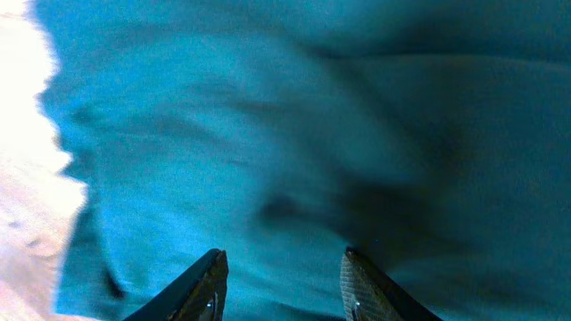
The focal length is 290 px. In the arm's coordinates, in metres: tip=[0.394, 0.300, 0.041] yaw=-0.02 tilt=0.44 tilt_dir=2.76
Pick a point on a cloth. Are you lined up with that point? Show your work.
Cloth: at (290, 129)
Where the gripper would land: (312, 224)
Error right in the picture: about -0.011 m
Error up in the picture: about 0.040 m
Picture right, in the arm's axes = (cos(yaw), sin(yaw)) = (cos(-0.02), sin(-0.02)) = (1.000, -0.020)
Picture up, in the arm's axes = (-sin(yaw), cos(yaw)) = (0.020, 1.000)
Move = error right * picture right + error up * picture up = -0.011 * (1.000, -0.020) + 0.040 * (0.020, 1.000) = (-0.010, 0.040) m
Goal = tip + move = (0.394, 0.300) + (-0.010, 0.040) = (0.384, 0.340) m
Distance to move = sqrt((-0.010)^2 + 0.040^2) = 0.041 m
Lined up (within 0.02 m)? 0.041 >= 0.02, so no
